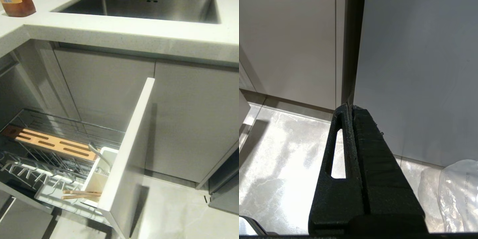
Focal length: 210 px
Q: For this image, is the surface at x=411, y=101 less than 300 millimetres away from the camera?
A: no
Q: Now find how far the surface at x=426, y=39 is from the surface at x=245, y=32. A rough figure will do. Reply in plain English.
A: The distance of the surface at x=245, y=32 from the surface at x=426, y=39 is about 458 millimetres.
Q: closer to camera: the surface at x=245, y=32 or the surface at x=426, y=39? Reply in plain English.
A: In this photo, of the surface at x=245, y=32 and the surface at x=426, y=39, the one closer to the camera is the surface at x=426, y=39.
Q: From the camera, how far is the surface at x=259, y=67? A rough figure will do. Reply in plain English.
A: The camera sees the surface at x=259, y=67 at a depth of 668 millimetres.
Q: what depth is the surface at x=399, y=54 at
A rough figure will do. Reply in plain English.
A: The z-distance from the camera to the surface at x=399, y=54 is 399 millimetres.
Q: Check which of the surface at x=266, y=222 and the surface at x=242, y=43 is farther from the camera. Reply in plain English.
A: Between the surface at x=266, y=222 and the surface at x=242, y=43, the object deeper in the scene is the surface at x=266, y=222.
